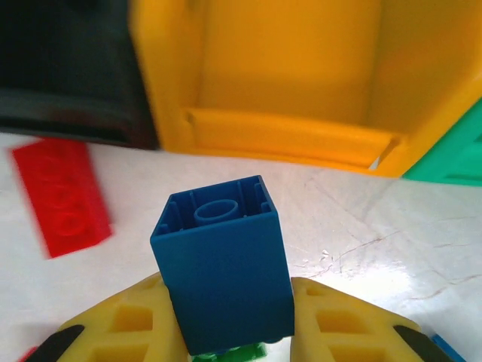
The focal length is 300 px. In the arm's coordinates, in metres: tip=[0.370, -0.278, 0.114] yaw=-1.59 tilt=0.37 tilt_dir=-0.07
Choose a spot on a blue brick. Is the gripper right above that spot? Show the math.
Blue brick: at (222, 271)
Spot straight below the gripper: (239, 293)
Offset right in the picture ≈ -0.004 m
Offset up in the picture ≈ 0.014 m
Picture right, in the arm's axes = (cos(yaw), sin(yaw)) = (cos(-1.59), sin(-1.59)) = (-0.019, -1.000)
Picture up, in the arm's axes = (-sin(yaw), cos(yaw)) = (1.000, -0.019)
Move = offset right × picture right + offset up × picture up = -0.004 × (-0.019, -1.000) + 0.014 × (1.000, -0.019) = (0.014, 0.004) m
Target = tip + move = (0.370, -0.278) + (0.014, 0.004) = (0.384, -0.274) m
Length of the move = √(0.014² + 0.004²) = 0.015 m
Lined up (within 0.02 m)? 0.015 < 0.02, so yes
